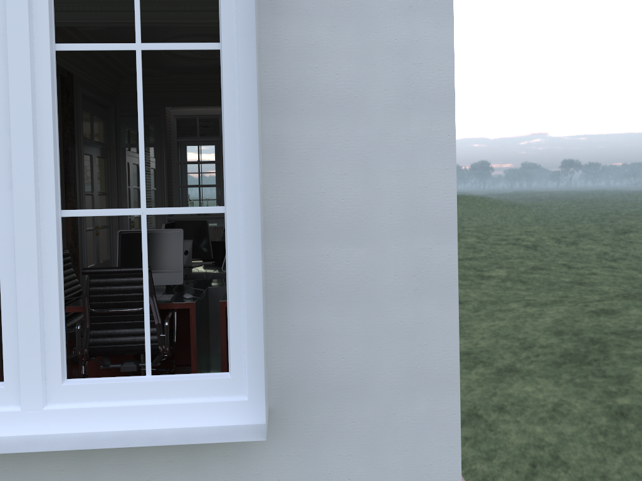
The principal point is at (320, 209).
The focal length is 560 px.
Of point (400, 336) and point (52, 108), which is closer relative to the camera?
point (52, 108)

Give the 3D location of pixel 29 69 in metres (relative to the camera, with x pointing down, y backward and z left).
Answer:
(-0.45, -1.78, 0.93)

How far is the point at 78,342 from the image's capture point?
11.7 ft

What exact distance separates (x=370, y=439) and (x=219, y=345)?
2.62 meters

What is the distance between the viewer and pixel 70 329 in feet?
14.6

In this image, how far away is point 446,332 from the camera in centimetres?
203

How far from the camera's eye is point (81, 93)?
6032 mm

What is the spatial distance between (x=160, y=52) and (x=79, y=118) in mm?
1133

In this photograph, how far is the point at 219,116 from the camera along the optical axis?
7727mm

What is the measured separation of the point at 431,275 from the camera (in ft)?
6.62

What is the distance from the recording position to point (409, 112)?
78.7 inches

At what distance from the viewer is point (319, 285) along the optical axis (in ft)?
6.54

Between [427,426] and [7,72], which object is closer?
[7,72]

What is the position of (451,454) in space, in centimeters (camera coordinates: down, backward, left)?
(90, -204, -48)

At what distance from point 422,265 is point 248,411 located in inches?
30.9

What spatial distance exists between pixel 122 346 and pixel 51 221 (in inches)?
79.9

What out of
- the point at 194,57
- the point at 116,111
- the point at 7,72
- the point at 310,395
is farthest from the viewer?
the point at 116,111

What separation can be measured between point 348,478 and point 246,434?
488 millimetres

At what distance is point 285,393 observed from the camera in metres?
1.99

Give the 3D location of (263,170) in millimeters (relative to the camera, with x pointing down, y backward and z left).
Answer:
(-138, -1970, 206)

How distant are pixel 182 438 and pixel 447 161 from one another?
1.30 meters

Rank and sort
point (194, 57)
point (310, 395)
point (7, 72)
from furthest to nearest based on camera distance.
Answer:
point (194, 57), point (310, 395), point (7, 72)

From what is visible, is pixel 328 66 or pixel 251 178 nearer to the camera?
pixel 251 178
